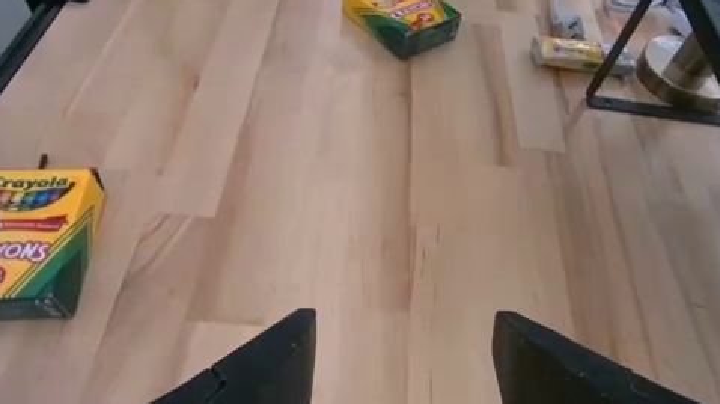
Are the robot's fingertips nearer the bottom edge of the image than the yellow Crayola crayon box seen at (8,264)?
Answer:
yes
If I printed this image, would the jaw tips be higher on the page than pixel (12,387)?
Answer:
yes
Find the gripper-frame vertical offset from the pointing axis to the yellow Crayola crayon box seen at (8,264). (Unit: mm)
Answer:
down: 54 mm
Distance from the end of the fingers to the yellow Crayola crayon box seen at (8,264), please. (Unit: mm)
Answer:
278 mm
